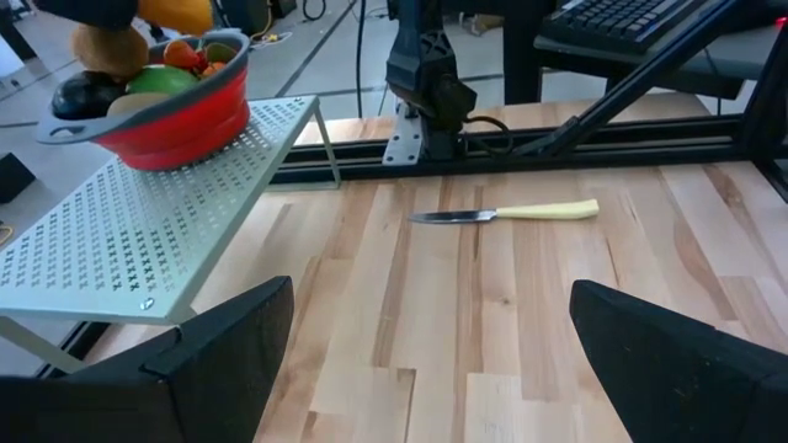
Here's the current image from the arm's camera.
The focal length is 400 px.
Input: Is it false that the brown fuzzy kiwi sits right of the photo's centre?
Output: yes
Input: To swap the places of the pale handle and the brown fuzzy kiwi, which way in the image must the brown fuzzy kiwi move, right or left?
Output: right
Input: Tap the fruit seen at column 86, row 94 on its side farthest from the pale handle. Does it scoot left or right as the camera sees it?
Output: right
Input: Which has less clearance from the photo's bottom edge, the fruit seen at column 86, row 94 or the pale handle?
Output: the pale handle
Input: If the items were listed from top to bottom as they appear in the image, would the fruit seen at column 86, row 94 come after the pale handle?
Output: no
